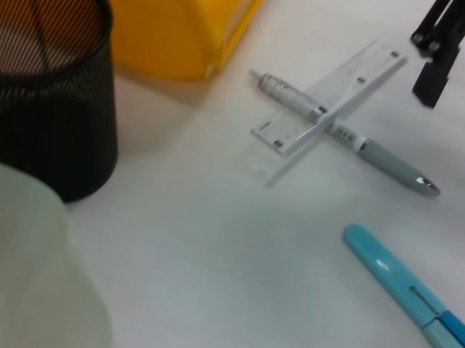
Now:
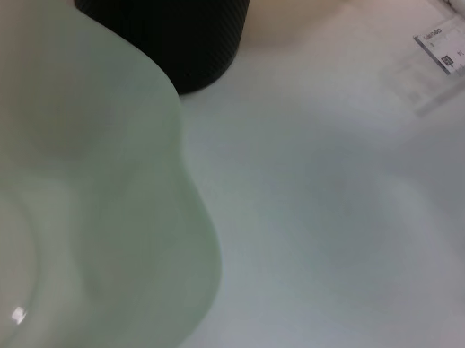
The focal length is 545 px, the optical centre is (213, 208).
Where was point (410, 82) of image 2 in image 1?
[257, 163]
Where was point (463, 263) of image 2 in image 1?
[318, 295]
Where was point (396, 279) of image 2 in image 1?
[268, 318]
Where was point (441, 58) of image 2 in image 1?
[273, 143]
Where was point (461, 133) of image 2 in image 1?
[302, 195]
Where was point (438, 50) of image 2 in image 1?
[270, 137]
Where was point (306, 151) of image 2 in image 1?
[184, 229]
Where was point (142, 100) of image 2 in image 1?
[37, 214]
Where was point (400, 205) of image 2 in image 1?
[263, 259]
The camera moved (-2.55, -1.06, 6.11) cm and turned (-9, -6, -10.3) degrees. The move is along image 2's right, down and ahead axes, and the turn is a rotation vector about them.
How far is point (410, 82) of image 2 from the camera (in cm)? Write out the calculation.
Match in image 1: (257, 163)
Lens distortion: small
With the camera's turn undone = (257, 163) rotated by (9, 6, 10.3) degrees = (332, 88)
Shift in x = 332 − 410 = -78 px
Pixels from centre = 332 − 213 = 119 px
Depth = (focal length × move right − pixels from centre × move ahead) / shift = (545 × (-2.55) − 119 × 6.11) / (-78) = (-1389.75 − 727.09) / (-78) = -2116.84 / (-78) = 27.1 cm
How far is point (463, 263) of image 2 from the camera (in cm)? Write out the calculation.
Match in image 1: (318, 295)
Lens distortion: small
With the camera's turn undone = (318, 295) rotated by (9, 6, 10.3) degrees = (366, 233)
Shift in x = 366 − 463 = -97 px
Pixels from centre = 366 − 213 = 153 px
Depth = (focal length × move right − pixels from centre × move ahead) / shift = (545 × (-2.55) − 153 × 6.11) / (-97) = (-1389.75 − 934.83) / (-97) = -2324.58 / (-97) = 24.0 cm
